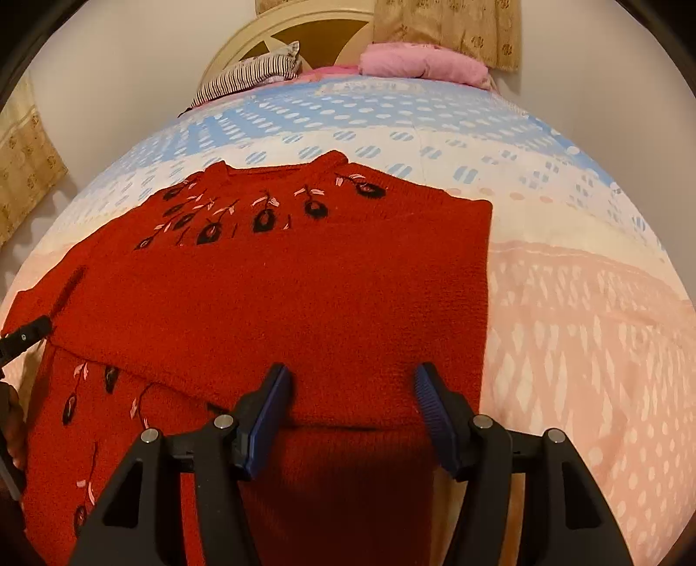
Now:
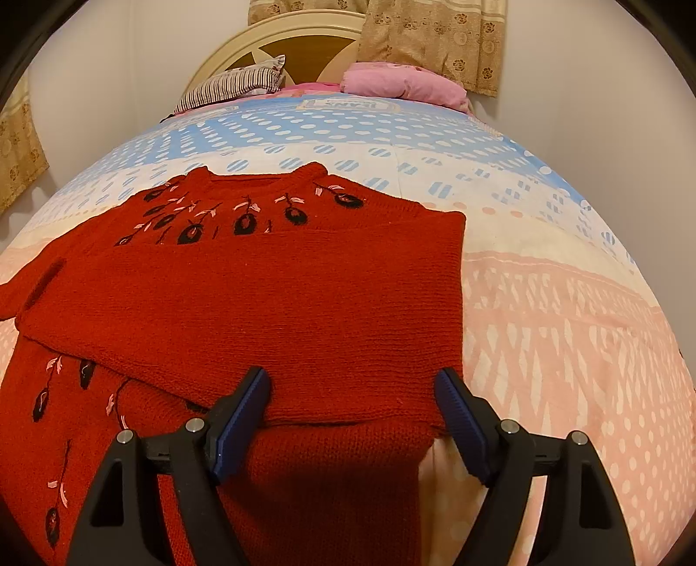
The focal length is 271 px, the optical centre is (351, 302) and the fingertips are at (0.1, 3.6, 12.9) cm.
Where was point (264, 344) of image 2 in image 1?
[283, 349]
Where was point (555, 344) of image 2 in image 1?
[583, 343]
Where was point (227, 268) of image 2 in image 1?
[246, 268]
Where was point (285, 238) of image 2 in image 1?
[304, 234]
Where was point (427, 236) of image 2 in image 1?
[452, 226]
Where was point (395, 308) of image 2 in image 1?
[418, 307]
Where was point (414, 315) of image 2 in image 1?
[437, 314]
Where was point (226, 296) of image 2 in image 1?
[246, 297]
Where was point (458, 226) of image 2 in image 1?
[484, 215]
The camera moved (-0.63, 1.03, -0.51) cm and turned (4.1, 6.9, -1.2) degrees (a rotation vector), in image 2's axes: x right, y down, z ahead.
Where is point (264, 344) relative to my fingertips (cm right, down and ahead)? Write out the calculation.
In image 1: (283, 349)
Lens distortion: small
With the camera's turn undone = (283, 349) rotated by (-4.1, -6.9, 1.2) degrees = (244, 370)
Disparity in y = 370 - 344 = 26 px
Pixels from centre = 370 - 302 = 68 px
Depth = (focal length * move down - pixels from centre * move ahead) / disparity = (271 * 1.03 - 68 * (-0.51)) / 26 = (279.13 - (-34.68)) / 26 = 313.81 / 26 = 12.1 cm
Right of the camera: about -4.0 cm
Down from the camera: about 2.0 cm
Offset = (right, down, depth) - fingertips = (-4.0, 2.0, 12.1) - (0.1, 3.6, 12.9) = (-4.1, -1.6, -0.8) cm
If I closed now, would that point be between the fingertips? no
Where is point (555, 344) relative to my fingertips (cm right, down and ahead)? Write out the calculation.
In image 1: (583, 343)
Lens distortion: too large to triangulate
Depth by eye: about 14.1 cm
Right of the camera: about 13.7 cm
Down from the camera: about 2.8 cm
Offset = (right, down, depth) - fingertips = (13.7, 2.8, 14.1) - (0.1, 3.6, 12.9) = (13.6, -0.8, 1.2) cm
If I closed now, would that point be between the fingertips? no
